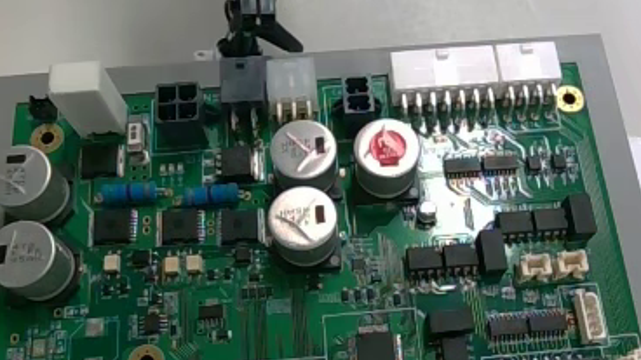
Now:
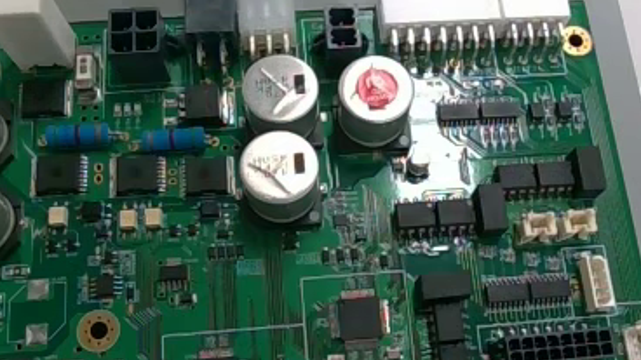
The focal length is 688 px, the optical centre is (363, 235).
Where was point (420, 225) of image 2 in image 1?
[429, 267]
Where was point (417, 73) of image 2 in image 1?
[425, 132]
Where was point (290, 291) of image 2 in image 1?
[313, 327]
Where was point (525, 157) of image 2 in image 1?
[523, 204]
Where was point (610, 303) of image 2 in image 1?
[602, 335]
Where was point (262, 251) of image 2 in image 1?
[288, 292]
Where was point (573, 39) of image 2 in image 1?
[567, 97]
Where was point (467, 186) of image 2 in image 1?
[471, 232]
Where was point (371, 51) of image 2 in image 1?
[384, 113]
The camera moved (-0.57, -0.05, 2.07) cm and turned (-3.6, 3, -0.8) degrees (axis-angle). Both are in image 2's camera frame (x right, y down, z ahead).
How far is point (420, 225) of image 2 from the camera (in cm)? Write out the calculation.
In image 1: (429, 267)
Lens distortion: small
Corrected for the turn = (429, 267) rotated by (3.6, -3, 0.8) degrees = (393, 224)
Disparity in x = 393 - 420 = -27 px
Pixels from centre = 393 - 363 = 30 px
Depth = (focal length · move right - pixels from centre · move ahead) / disparity = (688 · (-0.57) - 30 · 2.07) / (-27) = (-392.16 - 62.1) / (-27) = -454.26 / (-27) = 16.8 cm
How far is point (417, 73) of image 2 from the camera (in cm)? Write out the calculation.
In image 1: (425, 132)
Lens distortion: small
Corrected for the turn = (425, 132) rotated by (3.6, -3, 0.8) degrees = (391, 88)
Disparity in x = 391 - 417 = -26 px
Pixels from centre = 391 - 363 = 28 px
Depth = (focal length · move right - pixels from centre · move ahead) / disparity = (688 · (-0.57) - 28 · 2.07) / (-26) = (-392.16 - 57.96) / (-26) = -450.12 / (-26) = 17.3 cm
